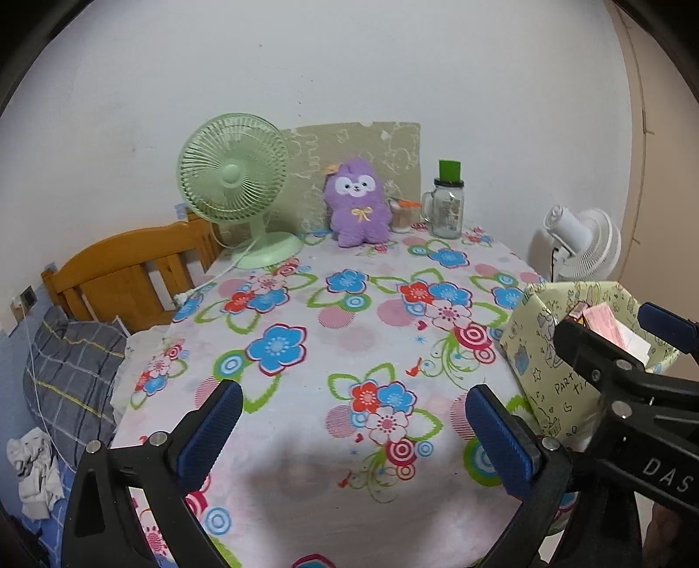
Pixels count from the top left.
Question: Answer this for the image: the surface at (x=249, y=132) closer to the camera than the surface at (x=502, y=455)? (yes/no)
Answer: no

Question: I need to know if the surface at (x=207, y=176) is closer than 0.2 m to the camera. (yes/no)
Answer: no

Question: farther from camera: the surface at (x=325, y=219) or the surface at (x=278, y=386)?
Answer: the surface at (x=325, y=219)

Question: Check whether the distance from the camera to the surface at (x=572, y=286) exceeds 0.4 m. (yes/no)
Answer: no

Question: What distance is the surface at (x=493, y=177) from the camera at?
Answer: roughly 0.662 m

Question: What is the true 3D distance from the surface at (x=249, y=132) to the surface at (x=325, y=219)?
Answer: roughly 0.348 m

